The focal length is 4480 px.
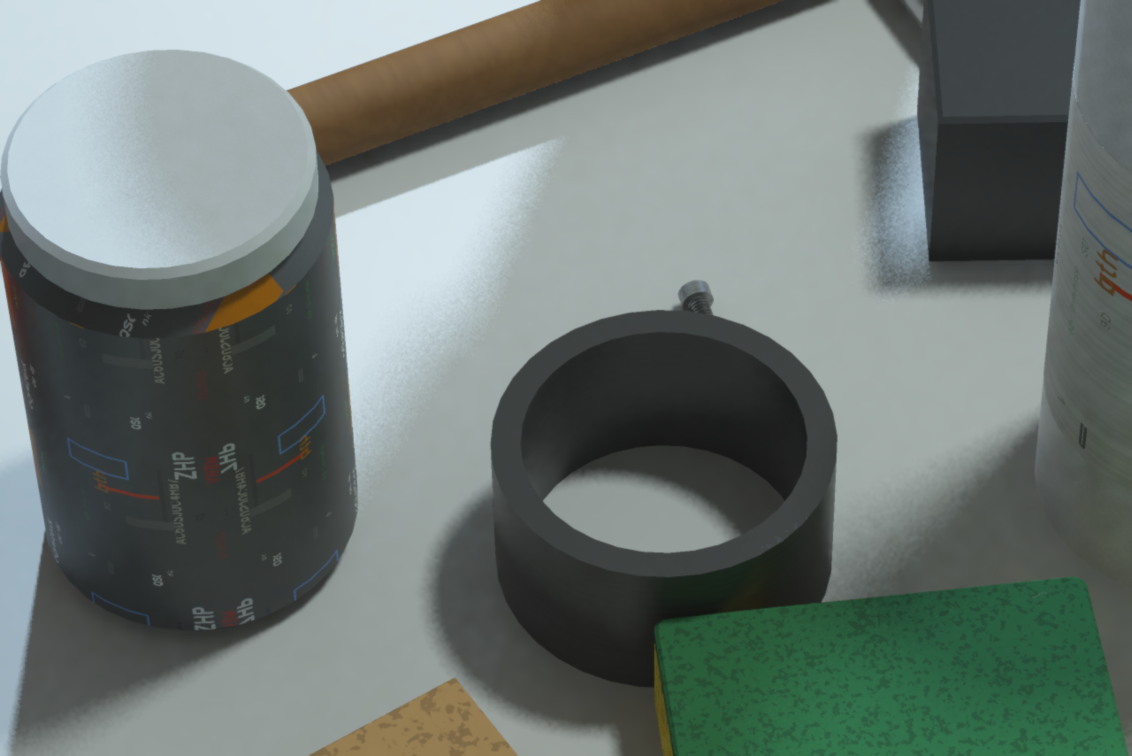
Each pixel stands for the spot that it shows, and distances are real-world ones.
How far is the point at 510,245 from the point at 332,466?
13.5 cm

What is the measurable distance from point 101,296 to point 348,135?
0.687 ft

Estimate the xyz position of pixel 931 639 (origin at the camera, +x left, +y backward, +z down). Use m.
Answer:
(-0.095, -1.159, 0.068)

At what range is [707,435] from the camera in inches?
48.83

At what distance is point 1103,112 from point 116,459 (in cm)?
26.7

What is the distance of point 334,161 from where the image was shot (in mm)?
1309

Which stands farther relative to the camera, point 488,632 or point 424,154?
point 424,154

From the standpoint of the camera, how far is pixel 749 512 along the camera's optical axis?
123.1cm

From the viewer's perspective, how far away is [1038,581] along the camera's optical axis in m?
1.171

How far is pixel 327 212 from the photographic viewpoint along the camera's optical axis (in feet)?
3.723

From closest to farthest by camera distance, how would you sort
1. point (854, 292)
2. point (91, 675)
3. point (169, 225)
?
point (169, 225) < point (91, 675) < point (854, 292)

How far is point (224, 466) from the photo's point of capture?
1.151 metres

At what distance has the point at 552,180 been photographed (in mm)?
1313

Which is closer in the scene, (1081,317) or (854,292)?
(1081,317)

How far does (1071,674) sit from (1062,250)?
109 millimetres

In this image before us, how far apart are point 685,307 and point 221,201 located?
0.203m

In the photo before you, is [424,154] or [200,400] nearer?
[200,400]

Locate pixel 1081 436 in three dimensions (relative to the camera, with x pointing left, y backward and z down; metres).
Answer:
(-0.136, -1.185, 0.016)

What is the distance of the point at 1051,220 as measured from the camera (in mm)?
1275

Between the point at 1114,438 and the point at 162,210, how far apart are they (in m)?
0.258

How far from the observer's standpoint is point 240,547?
117.8cm

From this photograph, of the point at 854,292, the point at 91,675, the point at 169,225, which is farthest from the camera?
the point at 854,292

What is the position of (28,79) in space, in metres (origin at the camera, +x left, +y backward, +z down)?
(0.161, -1.344, -0.090)
